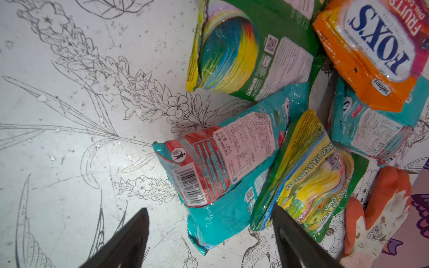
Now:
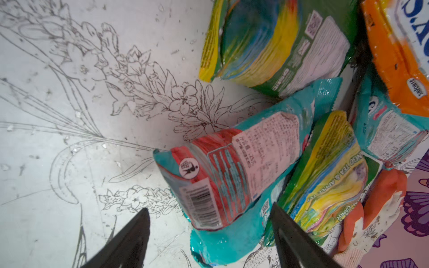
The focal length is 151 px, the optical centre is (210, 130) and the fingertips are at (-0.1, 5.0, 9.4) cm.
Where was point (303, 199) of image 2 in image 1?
[282, 186]
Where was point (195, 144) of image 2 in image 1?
[184, 138]
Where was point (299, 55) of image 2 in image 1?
[264, 67]
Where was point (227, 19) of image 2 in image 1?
[202, 47]
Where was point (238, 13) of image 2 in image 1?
[210, 42]
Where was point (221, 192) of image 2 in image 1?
[204, 174]
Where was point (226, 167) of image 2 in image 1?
[207, 154]
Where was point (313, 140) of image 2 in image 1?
[288, 136]
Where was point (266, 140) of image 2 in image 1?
[241, 134]
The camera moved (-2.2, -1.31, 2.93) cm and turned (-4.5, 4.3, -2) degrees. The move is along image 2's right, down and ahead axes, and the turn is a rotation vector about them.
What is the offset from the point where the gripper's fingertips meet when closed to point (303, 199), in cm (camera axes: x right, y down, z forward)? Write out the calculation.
Same point in image 1: (282, 186)
Lens distortion: small
Corrected for the turn = (282, 186) rotated by (4.5, -4.3, 2) degrees = (265, 173)
Disparity in x = 265 - 303 = -38 px
Pixels from centre = 265 - 210 = 55 px
Depth = (focal length * move right - pixels from centre * move ahead) / disparity = (151 * (-2.2) - 55 * 2.93) / (-38) = (-332.2 - 161.15) / (-38) = -493.35 / (-38) = 13.0 cm
Right of the camera: about 8.0 cm
Down from the camera: about 5.5 cm
Offset = (right, down, depth) - fingertips = (8.0, 5.5, 13.0) - (-0.1, 5.0, 9.4) = (8.1, 0.5, 3.6) cm
If I closed now, would that point be between the fingertips? no
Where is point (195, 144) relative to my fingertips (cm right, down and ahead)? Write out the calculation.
Same point in image 1: (184, 138)
Lens distortion: small
Corrected for the turn = (184, 138) rotated by (4.5, -4.3, 2) degrees = (172, 125)
Disparity in x = 172 - 195 = -23 px
Pixels from centre = 172 - 210 = -38 px
Depth = (focal length * move right - pixels from centre * move ahead) / disparity = (151 * (-2.2) - (-38) * 2.93) / (-23) = (-332.2 - (-111.34)) / (-23) = -220.86 / (-23) = 9.6 cm
Right of the camera = (x - centre x) * depth / focal length = (195 - 210) * 9.6 / 151 = -1.0 cm
Down from the camera = (y - centre y) * depth / focal length = (144 - 130) * 9.6 / 151 = 0.9 cm
Offset = (right, down, depth) - fingertips = (-1.0, 0.9, 9.6) - (-0.1, 5.0, 9.4) = (-0.9, -4.1, 0.2) cm
If I closed now, would that point be between the fingertips? no
